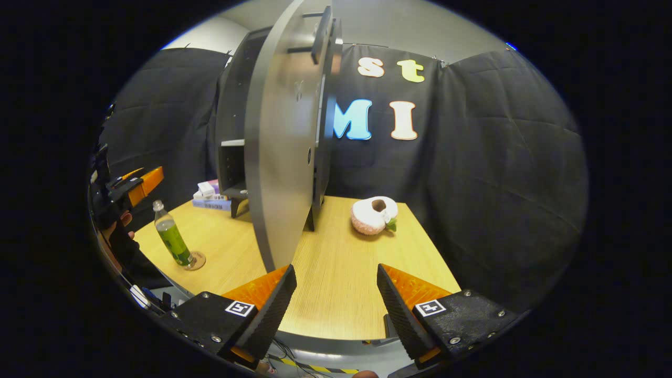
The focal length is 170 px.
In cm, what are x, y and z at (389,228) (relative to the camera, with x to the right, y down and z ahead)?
(18.8, 14.4, 56.4)

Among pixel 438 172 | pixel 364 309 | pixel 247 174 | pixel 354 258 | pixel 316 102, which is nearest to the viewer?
pixel 247 174

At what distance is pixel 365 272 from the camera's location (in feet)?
1.29

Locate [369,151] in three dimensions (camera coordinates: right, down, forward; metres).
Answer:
(0.188, -0.268, 0.922)

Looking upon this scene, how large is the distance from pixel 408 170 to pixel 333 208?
1.784ft

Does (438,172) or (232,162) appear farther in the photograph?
(438,172)

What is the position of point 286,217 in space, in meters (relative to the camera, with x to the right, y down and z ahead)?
(-0.070, 0.038, 0.225)

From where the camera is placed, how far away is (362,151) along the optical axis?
3.031 feet

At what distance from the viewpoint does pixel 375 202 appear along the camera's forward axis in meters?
0.58

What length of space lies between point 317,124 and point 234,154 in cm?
33.1

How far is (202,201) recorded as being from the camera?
0.54m

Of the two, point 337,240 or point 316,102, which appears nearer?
point 316,102

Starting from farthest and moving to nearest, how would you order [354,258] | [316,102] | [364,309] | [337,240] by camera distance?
[337,240] > [354,258] > [316,102] > [364,309]

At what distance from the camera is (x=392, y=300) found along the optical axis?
0.296 ft

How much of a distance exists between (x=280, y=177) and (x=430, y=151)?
3.297ft

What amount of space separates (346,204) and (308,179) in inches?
16.65

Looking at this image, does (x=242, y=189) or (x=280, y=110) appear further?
(x=242, y=189)

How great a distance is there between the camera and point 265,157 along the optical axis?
0.13m

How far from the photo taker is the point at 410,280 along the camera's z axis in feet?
0.34

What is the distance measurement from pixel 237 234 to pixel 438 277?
2.077 feet

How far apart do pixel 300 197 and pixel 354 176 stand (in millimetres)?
679

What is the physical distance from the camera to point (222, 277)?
28.4cm

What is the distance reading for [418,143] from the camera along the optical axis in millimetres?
892
